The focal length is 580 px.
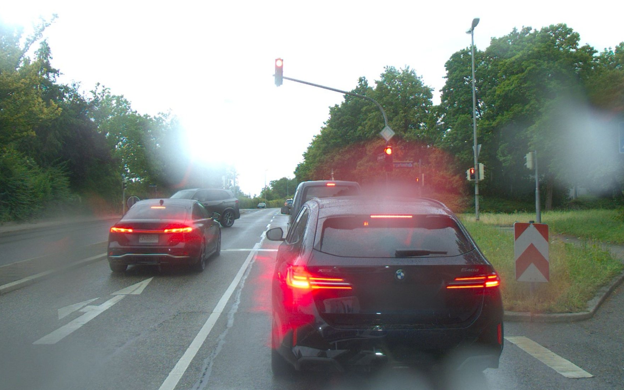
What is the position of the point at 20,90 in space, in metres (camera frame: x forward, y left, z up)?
(26.12, 13.22, 4.54)

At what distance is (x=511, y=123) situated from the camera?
5106 centimetres

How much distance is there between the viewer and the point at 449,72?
2063 inches

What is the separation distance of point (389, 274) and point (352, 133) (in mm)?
61215

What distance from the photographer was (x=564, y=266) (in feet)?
28.6

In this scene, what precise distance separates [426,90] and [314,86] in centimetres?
4349

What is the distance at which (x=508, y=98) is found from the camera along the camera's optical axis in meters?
44.7

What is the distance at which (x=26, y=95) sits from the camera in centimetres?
2815

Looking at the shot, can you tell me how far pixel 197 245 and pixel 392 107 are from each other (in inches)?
1976

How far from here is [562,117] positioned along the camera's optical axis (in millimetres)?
19861

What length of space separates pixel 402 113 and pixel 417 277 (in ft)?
196

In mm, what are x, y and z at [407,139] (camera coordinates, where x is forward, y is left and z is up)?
(57079, -9468, 5285)

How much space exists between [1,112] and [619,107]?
2543cm

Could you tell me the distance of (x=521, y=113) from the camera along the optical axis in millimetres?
42387

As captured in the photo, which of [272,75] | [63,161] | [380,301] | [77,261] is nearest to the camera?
[380,301]

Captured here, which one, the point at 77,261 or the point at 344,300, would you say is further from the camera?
the point at 77,261

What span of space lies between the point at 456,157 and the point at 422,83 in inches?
557

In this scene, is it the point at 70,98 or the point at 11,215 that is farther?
the point at 70,98

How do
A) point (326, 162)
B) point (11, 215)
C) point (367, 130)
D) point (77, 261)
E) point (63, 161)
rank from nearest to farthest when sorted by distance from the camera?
1. point (77, 261)
2. point (11, 215)
3. point (63, 161)
4. point (367, 130)
5. point (326, 162)

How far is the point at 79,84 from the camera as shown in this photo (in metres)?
42.1

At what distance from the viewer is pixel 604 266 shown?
30.8ft

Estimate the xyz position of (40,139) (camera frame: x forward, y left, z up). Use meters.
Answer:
(36.03, 17.01, 3.30)

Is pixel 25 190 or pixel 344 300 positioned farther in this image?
pixel 25 190
